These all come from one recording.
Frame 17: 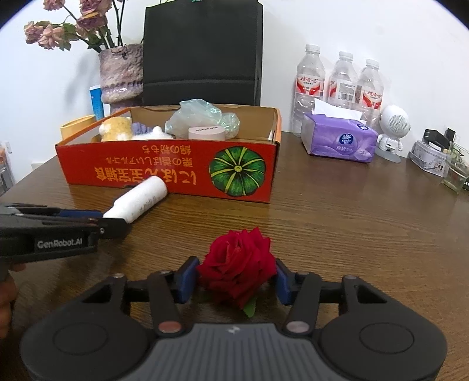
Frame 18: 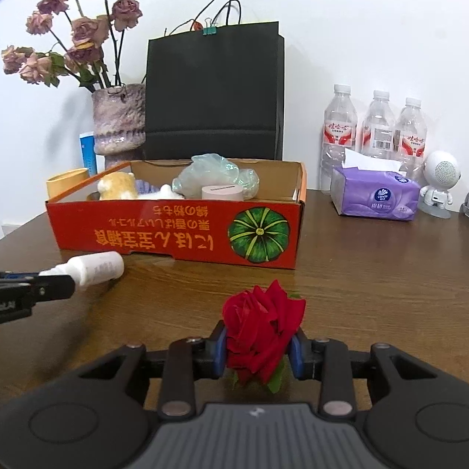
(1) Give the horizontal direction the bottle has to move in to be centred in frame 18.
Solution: left
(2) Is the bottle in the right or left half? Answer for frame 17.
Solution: left
